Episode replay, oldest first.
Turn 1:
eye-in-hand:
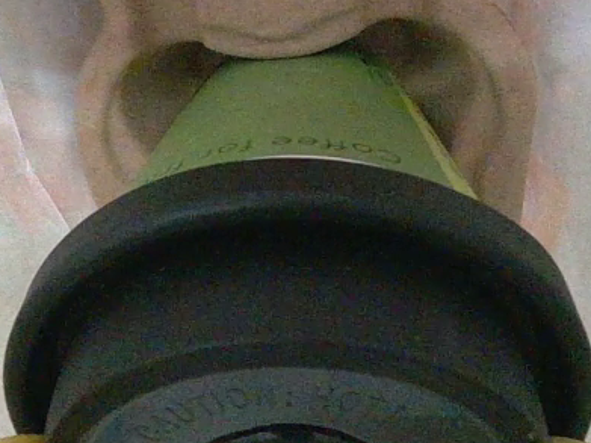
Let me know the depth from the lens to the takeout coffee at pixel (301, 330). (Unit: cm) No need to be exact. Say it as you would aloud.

seven centimetres

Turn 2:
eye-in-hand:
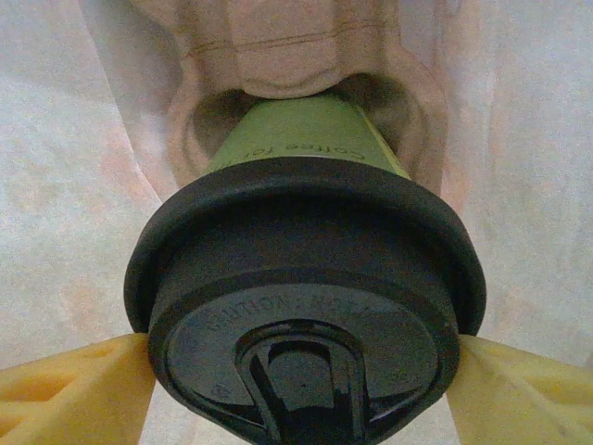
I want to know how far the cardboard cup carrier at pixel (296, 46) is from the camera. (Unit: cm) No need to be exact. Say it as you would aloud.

twelve centimetres

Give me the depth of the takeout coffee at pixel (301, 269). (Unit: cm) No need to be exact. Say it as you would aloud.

seven centimetres

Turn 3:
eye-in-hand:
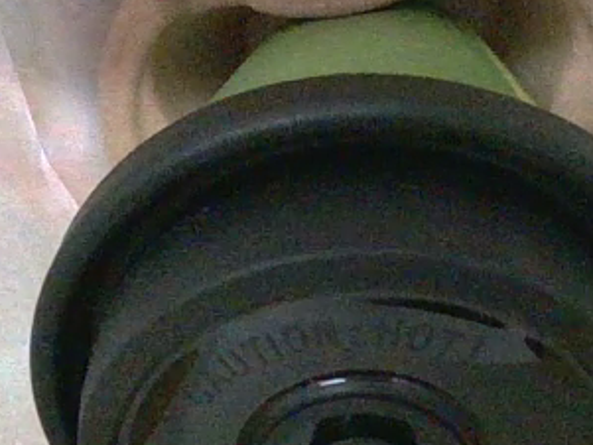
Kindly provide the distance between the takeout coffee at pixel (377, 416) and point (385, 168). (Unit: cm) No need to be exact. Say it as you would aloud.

three centimetres

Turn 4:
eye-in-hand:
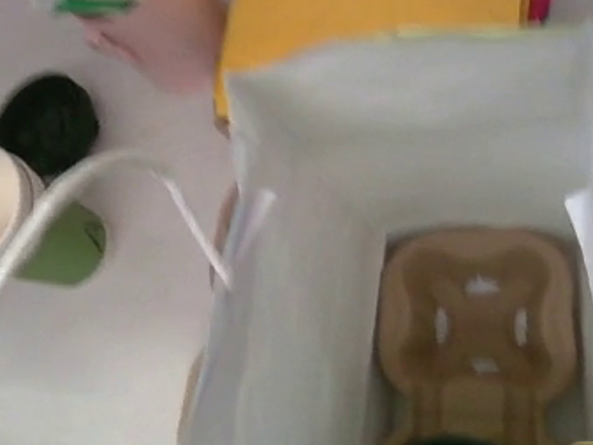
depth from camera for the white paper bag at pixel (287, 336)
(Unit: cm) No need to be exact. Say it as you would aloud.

twenty-nine centimetres

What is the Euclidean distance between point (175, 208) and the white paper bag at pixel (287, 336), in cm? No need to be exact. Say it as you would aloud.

twenty-seven centimetres

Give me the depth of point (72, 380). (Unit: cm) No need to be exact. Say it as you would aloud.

fifty-three centimetres

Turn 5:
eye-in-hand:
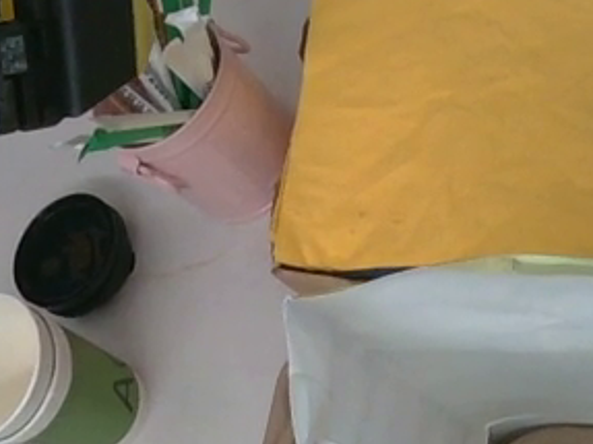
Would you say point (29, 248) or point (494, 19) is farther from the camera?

point (29, 248)

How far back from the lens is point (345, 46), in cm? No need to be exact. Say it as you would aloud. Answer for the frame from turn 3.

thirteen centimetres

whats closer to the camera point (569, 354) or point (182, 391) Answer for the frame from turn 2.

point (182, 391)

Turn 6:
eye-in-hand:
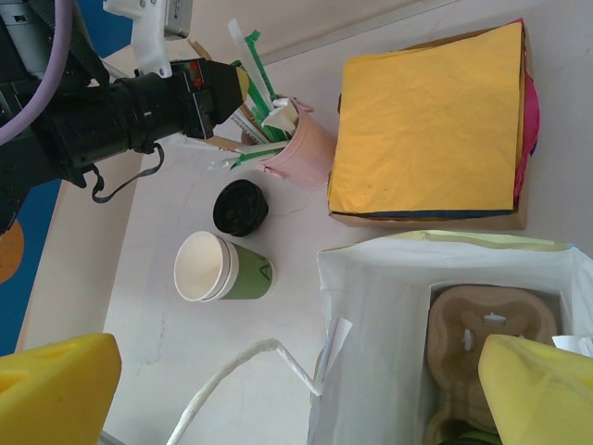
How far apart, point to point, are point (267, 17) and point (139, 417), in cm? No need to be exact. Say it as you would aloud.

seventy-three centimetres

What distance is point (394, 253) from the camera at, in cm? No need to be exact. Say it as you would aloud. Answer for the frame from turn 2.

seven centimetres

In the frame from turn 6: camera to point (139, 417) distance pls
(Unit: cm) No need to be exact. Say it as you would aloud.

sixty-three centimetres

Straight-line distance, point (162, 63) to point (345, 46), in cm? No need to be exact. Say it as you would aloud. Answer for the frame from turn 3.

five centimetres

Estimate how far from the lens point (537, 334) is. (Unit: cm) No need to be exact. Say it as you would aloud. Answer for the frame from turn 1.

eight centimetres

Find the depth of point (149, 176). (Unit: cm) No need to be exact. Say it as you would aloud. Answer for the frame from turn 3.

nine centimetres

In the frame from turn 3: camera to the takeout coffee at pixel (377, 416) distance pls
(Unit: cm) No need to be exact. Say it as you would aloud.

nine centimetres

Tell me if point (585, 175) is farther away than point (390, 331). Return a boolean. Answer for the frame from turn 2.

true

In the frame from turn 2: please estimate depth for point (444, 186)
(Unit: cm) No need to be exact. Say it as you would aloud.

nineteen centimetres

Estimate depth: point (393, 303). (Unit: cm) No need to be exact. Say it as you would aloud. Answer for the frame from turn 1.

seven centimetres

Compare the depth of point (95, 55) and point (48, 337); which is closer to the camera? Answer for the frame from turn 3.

point (48, 337)

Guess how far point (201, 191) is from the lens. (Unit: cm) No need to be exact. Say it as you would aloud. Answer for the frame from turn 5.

fifty-one centimetres

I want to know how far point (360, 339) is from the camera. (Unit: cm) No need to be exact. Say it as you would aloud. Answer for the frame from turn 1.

seven centimetres

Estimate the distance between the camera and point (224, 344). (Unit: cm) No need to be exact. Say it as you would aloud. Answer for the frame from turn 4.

twenty-two centimetres

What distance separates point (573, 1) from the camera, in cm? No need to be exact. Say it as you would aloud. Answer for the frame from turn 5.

forty-five centimetres

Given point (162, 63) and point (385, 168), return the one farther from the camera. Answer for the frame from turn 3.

point (162, 63)

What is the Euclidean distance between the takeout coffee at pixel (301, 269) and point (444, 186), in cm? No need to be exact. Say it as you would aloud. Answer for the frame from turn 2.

fifteen centimetres

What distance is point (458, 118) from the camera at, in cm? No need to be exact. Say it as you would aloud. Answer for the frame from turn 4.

twenty-five centimetres

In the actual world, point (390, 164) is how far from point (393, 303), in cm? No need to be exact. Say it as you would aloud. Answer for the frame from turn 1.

three centimetres

